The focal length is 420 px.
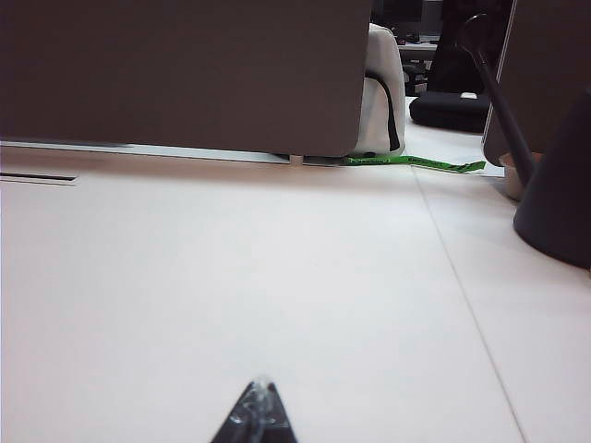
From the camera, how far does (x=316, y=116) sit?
672 mm

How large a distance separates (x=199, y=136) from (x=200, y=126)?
0.02 m

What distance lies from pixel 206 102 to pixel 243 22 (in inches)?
5.33

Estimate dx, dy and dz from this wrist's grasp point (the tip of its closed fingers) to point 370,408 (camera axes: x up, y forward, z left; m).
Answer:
(-0.090, 0.188, -0.056)

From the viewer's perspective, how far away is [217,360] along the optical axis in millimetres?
318

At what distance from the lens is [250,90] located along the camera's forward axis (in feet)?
2.17

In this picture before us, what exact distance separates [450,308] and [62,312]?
340 mm

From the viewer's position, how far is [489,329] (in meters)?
0.36

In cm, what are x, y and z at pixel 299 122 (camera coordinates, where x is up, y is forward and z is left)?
(15.8, 67.8, 0.2)

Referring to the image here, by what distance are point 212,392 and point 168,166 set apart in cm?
48.2

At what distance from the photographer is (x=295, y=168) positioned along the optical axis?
706mm

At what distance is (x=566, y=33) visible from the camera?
23.12 inches

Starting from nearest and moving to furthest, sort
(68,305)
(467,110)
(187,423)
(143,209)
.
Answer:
(187,423) → (68,305) → (143,209) → (467,110)

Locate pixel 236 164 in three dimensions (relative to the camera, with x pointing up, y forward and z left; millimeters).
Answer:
(94, 711, 108)

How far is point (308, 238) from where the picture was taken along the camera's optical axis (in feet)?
1.61

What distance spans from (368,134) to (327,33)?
0.610ft

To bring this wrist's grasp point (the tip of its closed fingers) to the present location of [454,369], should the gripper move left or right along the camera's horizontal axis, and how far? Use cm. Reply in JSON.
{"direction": "right", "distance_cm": 12.5}

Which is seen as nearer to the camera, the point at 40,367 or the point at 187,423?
the point at 187,423

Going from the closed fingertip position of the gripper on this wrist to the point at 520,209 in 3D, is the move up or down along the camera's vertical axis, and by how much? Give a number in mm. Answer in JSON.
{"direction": "up", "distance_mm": 51}

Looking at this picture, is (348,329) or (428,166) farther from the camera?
(428,166)

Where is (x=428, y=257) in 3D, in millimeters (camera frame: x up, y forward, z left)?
(-41, 461, -140)

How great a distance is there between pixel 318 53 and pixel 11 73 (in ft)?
1.64

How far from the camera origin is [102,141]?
727 mm

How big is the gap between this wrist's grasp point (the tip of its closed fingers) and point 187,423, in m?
0.21

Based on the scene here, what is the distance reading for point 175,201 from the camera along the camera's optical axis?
0.57 meters

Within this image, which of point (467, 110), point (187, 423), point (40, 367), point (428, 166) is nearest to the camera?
point (187, 423)

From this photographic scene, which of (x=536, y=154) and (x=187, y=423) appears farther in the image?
(x=536, y=154)
